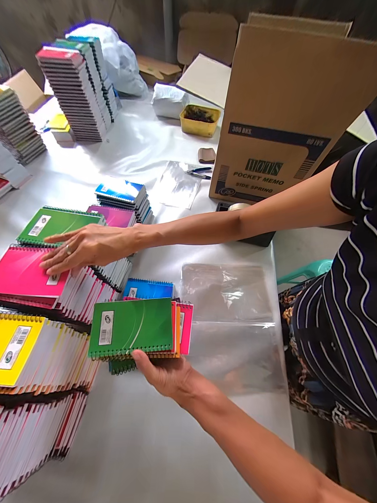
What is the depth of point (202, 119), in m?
0.90
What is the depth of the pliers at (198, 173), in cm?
77.5
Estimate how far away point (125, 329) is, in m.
0.28
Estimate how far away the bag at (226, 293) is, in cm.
52.0
